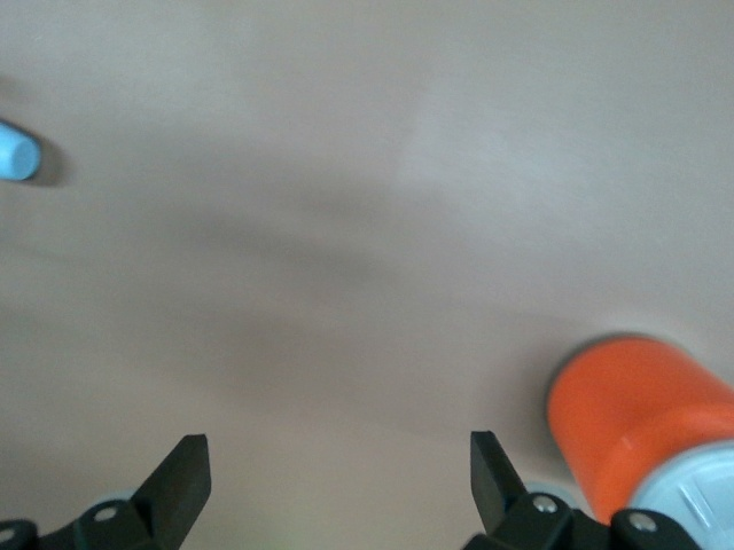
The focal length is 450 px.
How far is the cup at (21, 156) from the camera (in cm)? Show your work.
Physical span ≈ 6.2 cm
Opposite edges: (21, 128), (21, 181)
Span in the image = 181 - 128 = 53 px
Depth = focal length × physical span / span in the image = 450 × 6.2 / 53 = 52.6 cm
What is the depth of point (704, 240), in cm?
48.0
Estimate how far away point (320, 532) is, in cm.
63.7
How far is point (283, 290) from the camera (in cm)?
55.8
